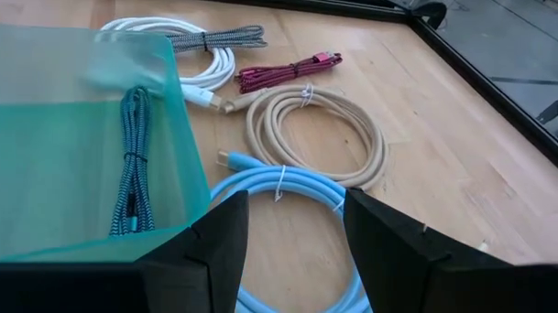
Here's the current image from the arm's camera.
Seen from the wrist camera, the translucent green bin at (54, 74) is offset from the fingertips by 7.8 inches left.
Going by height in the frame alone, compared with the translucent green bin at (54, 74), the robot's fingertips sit lower.
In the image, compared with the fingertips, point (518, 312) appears lower.
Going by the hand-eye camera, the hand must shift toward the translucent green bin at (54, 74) up.
